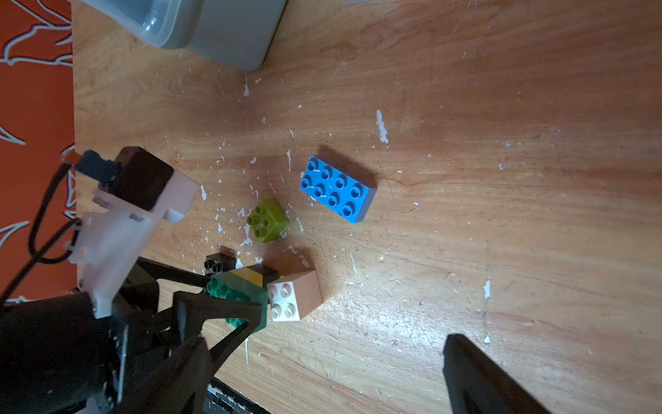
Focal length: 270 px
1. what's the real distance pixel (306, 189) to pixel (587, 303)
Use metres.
Approx. 0.200 metres
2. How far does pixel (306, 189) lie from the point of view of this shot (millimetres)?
Approx. 234 millimetres
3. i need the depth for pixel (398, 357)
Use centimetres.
Approx. 22.0 centimetres
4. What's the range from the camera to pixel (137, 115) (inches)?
Approx. 14.6 inches
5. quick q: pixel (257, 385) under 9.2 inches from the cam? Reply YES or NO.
NO
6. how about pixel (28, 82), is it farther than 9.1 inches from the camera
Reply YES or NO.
YES
